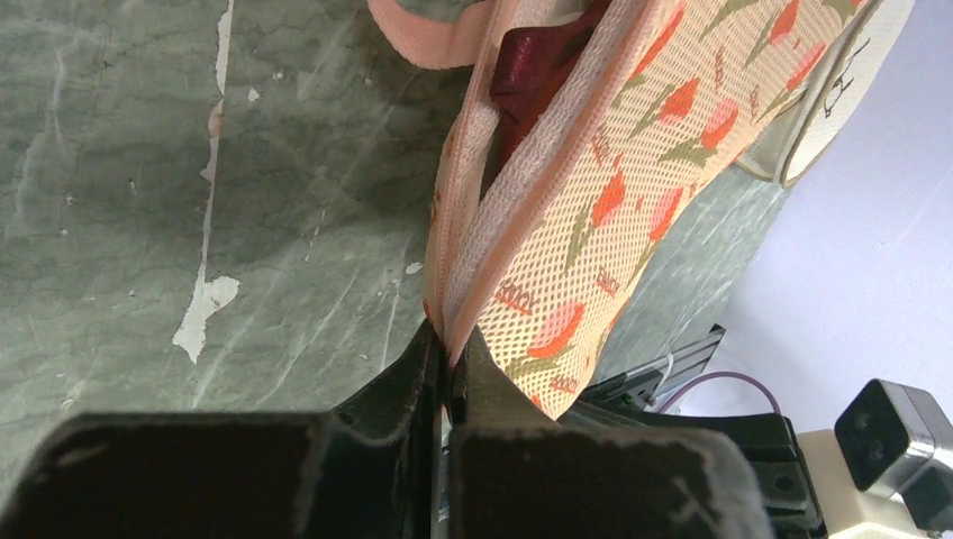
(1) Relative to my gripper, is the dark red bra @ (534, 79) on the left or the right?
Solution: right
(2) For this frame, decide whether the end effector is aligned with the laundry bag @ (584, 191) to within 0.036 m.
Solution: no
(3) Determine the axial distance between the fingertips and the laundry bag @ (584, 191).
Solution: about 0.04 m
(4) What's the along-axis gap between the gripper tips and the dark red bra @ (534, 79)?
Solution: about 0.03 m
